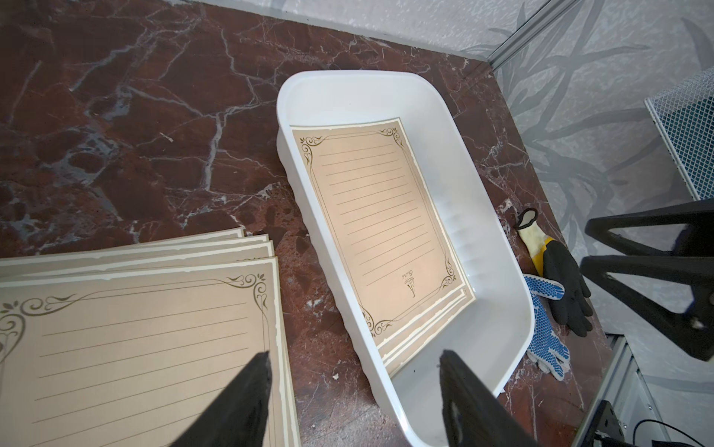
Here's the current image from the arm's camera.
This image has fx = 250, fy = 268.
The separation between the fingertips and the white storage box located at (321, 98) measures 25.6cm.
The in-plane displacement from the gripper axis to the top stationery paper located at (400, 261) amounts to 5.8cm right and 10.0cm down.
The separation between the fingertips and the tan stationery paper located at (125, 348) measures 19.3cm.
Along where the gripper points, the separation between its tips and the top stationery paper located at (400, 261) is 20.4cm.
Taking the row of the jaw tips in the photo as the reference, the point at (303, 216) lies above it.
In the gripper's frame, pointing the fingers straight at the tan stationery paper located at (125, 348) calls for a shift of 16.9cm left and 7.1cm down.
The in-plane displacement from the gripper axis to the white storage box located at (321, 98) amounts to 3.8cm left and 7.7cm up.
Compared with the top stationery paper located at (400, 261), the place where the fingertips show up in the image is lower.
